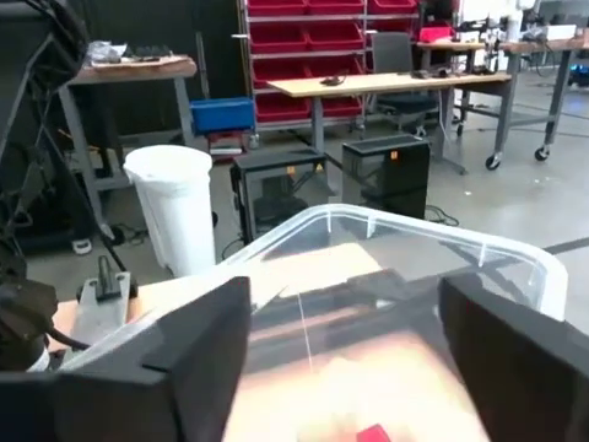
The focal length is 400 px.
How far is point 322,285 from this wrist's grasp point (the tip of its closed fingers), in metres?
0.249

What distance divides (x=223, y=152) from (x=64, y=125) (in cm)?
147.3

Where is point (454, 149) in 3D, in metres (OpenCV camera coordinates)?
(1.566, -0.701, 3.778)

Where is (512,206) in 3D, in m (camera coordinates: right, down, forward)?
(1.475, -0.096, 2.594)

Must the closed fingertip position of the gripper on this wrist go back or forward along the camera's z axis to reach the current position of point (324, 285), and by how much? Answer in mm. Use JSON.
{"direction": "forward", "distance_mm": 250}

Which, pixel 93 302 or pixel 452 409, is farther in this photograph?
pixel 93 302

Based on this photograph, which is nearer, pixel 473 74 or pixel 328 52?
pixel 473 74

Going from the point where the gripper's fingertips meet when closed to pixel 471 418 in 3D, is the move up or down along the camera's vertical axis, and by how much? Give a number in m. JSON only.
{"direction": "down", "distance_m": 0.139}

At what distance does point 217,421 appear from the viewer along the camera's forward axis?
7.6 cm

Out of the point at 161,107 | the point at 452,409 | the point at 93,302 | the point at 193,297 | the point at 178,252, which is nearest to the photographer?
the point at 193,297

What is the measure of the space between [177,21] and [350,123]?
1.958 metres

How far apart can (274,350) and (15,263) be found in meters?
0.229

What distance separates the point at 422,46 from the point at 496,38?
0.731 metres

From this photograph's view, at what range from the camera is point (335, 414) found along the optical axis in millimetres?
321

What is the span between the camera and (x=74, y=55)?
40.3cm

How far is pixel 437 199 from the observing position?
2.764m

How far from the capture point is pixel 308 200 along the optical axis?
7.211ft

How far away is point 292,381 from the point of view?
0.355 m

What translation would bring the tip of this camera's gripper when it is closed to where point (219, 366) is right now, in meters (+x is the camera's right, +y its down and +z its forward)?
(-0.030, 0.009, -0.033)

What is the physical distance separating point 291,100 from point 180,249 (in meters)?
2.554

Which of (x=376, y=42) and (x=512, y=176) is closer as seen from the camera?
(x=512, y=176)

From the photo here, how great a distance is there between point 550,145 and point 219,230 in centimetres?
304.8

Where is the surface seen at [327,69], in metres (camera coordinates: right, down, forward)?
(0.343, -1.580, 4.102)

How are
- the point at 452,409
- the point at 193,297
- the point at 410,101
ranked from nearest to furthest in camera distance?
the point at 193,297
the point at 452,409
the point at 410,101

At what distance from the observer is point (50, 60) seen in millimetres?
382

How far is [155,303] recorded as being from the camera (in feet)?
1.530

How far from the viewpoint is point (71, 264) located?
7.038 ft
